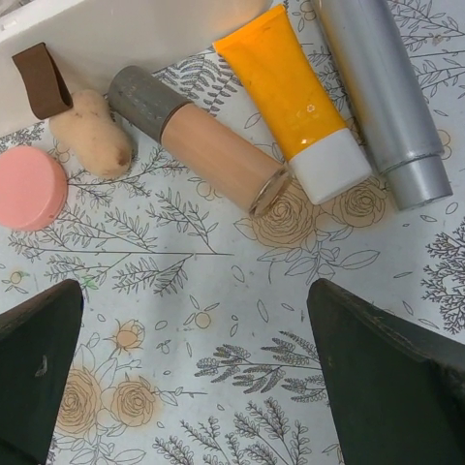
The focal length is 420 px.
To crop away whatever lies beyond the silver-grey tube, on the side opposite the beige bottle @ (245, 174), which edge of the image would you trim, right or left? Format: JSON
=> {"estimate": "right"}
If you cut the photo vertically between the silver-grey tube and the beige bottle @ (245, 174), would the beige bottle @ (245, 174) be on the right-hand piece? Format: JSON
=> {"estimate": "no"}
